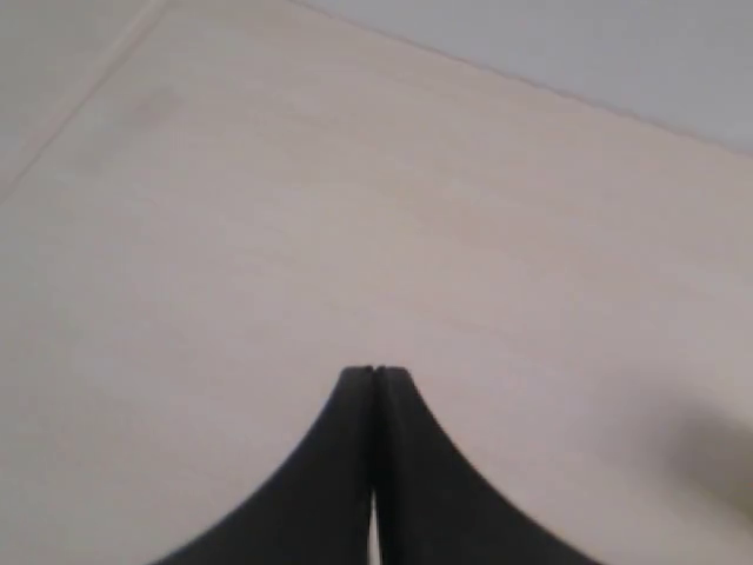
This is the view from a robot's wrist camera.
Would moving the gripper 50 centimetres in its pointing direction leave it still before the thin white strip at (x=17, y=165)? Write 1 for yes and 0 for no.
0

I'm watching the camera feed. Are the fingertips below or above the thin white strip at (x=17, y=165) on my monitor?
below

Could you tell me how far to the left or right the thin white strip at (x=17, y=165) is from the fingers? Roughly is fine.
26 centimetres left

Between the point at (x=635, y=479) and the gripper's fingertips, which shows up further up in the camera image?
the gripper's fingertips

